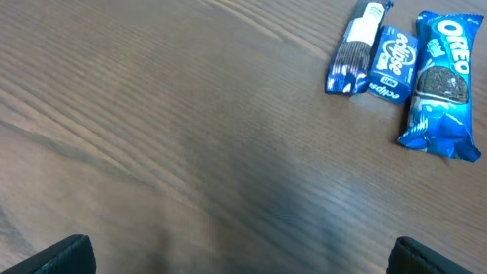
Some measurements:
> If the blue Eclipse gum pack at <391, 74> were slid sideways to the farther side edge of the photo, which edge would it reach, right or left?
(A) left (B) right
(A)
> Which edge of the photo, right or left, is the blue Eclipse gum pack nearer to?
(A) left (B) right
(B)
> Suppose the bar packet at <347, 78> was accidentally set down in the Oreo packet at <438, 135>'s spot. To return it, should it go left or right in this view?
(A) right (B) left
(B)
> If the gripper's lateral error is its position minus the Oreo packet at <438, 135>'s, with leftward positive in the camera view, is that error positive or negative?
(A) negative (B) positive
(B)
